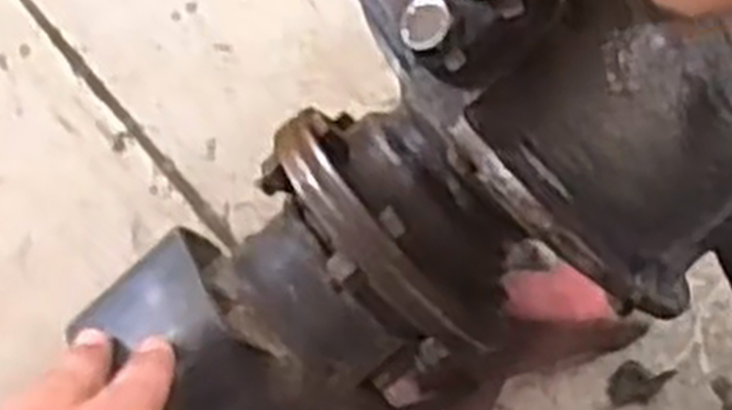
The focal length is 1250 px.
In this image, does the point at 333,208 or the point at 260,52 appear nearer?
the point at 333,208

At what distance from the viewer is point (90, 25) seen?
2.835 feet

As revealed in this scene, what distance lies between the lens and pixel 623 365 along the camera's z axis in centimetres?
76.7

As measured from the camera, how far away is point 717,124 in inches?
16.58

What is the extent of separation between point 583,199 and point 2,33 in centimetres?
56.9

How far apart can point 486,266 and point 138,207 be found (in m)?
0.415

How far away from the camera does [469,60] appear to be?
15.66 inches

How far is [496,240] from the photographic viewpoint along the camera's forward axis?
1.624 feet

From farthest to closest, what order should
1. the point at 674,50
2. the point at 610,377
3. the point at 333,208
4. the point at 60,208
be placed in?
the point at 60,208 > the point at 610,377 > the point at 333,208 > the point at 674,50

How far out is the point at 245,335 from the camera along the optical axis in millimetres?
480

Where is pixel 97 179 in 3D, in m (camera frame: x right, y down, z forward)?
(-0.183, -0.018, 0.862)

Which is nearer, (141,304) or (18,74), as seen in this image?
(141,304)

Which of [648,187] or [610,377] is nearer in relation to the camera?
[648,187]

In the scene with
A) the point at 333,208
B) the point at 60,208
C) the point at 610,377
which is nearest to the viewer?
the point at 333,208

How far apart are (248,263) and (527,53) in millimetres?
155

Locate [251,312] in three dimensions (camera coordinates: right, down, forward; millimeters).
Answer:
(-45, 42, 491)

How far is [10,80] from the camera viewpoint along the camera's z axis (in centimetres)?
87.7

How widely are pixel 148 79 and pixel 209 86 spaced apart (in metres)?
0.043

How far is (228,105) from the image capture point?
842 millimetres

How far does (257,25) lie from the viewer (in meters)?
0.836

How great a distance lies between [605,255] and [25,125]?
554 mm

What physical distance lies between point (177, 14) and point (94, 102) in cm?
8.5

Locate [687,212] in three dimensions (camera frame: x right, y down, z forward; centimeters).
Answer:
(11.5, 0.3, 44.2)
